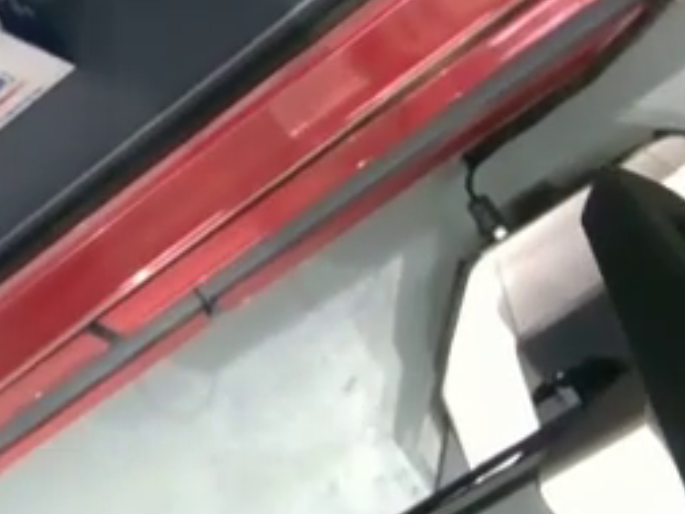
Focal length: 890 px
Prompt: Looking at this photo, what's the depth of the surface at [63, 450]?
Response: Approximately 115.1 cm

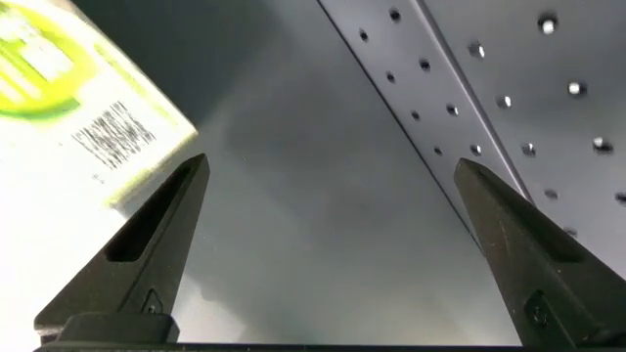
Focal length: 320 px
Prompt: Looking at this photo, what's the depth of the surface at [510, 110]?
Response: Approximately 13.8 cm

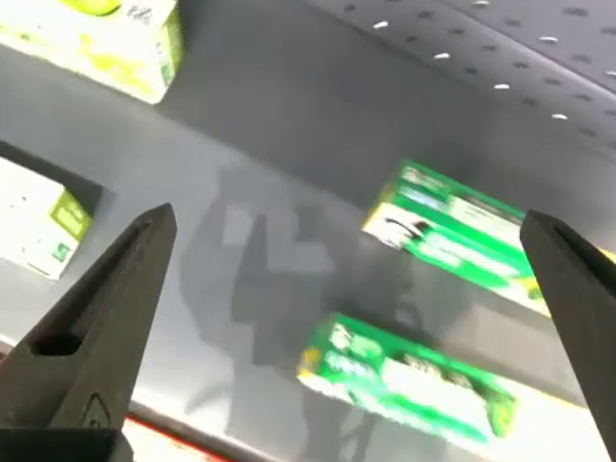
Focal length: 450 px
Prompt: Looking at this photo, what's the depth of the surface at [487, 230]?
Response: Approximately 25.1 cm

